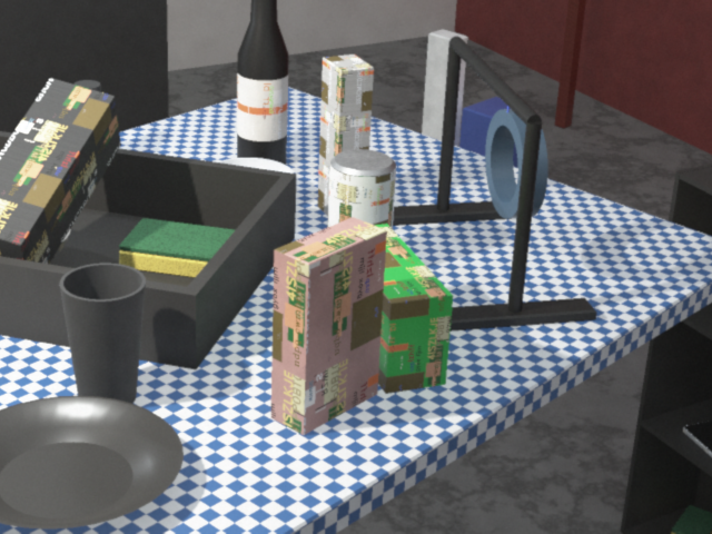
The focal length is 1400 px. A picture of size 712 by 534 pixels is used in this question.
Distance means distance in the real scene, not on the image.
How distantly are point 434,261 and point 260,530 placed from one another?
50.0 centimetres

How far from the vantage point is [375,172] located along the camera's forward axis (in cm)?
137.6

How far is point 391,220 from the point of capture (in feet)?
4.65

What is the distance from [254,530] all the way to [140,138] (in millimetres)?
825

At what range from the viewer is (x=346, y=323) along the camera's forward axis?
116.0 centimetres

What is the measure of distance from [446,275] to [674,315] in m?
0.23

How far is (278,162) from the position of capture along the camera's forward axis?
5.322 ft

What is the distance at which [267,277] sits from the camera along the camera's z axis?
4.685 feet

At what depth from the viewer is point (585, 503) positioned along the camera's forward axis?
8.851 ft

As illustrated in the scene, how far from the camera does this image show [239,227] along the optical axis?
135.5 cm

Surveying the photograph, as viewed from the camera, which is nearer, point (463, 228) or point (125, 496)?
point (125, 496)

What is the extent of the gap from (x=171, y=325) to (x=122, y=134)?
0.59 metres

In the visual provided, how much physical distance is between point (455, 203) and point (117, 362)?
1.811ft

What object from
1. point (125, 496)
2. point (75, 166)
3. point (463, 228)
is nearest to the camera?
point (125, 496)

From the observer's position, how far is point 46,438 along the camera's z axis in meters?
1.13

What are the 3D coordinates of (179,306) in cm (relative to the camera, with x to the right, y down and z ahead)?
(-15.5, 3.5, 123.2)

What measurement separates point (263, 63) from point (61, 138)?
1.126ft

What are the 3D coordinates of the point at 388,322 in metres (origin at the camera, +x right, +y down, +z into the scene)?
(0.028, 0.047, 1.203)

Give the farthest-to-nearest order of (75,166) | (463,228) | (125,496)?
(463,228) → (75,166) → (125,496)

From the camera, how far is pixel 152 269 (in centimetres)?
141.7

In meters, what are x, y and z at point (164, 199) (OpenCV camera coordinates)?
(-0.209, -0.073, 1.525)

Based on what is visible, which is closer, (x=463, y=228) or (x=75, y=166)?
(x=75, y=166)
